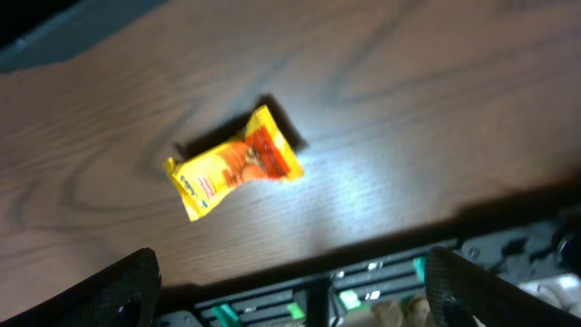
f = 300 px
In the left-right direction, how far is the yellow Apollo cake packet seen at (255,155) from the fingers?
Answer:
Left 2.7 cm
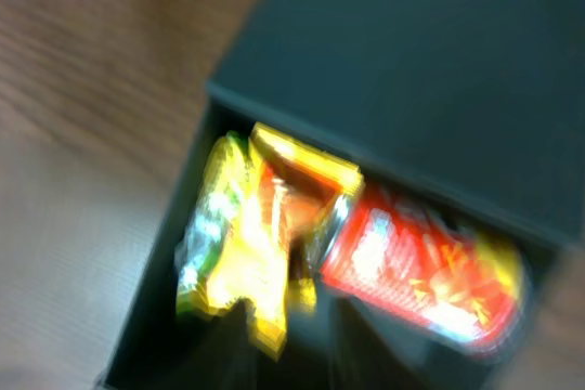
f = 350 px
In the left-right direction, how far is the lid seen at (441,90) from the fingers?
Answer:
Right 8.1 cm
